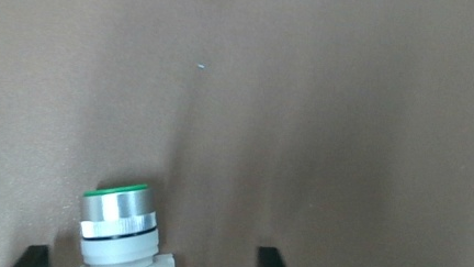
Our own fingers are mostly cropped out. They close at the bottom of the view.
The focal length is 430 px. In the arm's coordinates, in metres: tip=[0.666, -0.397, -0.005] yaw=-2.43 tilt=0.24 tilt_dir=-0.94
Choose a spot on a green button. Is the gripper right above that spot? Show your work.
Green button: at (117, 242)
Spot straight below the gripper: (153, 262)
Gap right in the picture: about -0.011 m
Gap up in the picture: about 0.012 m
Picture right, in the arm's axes = (cos(yaw), sin(yaw)) = (cos(-2.43), sin(-2.43)) = (-0.757, -0.653)
Picture up, in the arm's axes = (-sin(yaw), cos(yaw)) = (0.653, -0.757)
Move = gap right * picture right + gap up * picture up = -0.011 * (-0.757, -0.653) + 0.012 * (0.653, -0.757) = (0.016, -0.002) m
New position = tip + move = (0.666, -0.397) + (0.016, -0.002) = (0.682, -0.399) m
Length of the move = sqrt(0.016^2 + (-0.002)^2) = 0.016 m
Lined up (within 0.02 m)? 0.016 < 0.02, so yes
